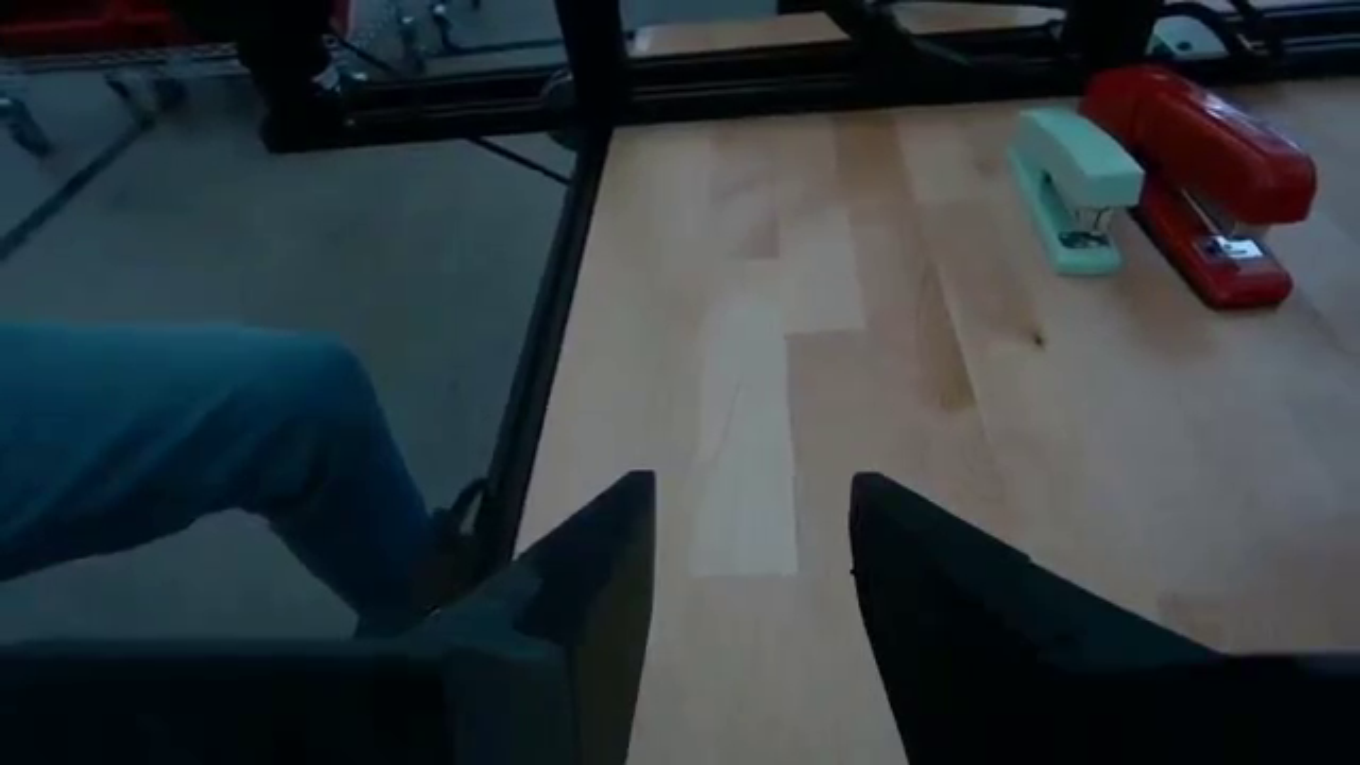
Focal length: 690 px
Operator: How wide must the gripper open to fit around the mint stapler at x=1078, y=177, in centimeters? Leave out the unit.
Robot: 6.2
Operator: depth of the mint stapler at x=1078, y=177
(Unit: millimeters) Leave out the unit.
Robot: 349
